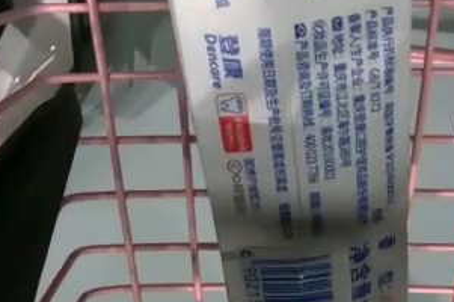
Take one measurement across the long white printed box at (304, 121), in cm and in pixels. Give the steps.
Real size ≈ 4.0 cm
Edges: (195, 121), (407, 121)
Size in the image = 407 - 195 = 212 px
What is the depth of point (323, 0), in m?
0.082
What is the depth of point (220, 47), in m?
0.085
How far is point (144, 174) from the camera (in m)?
0.869
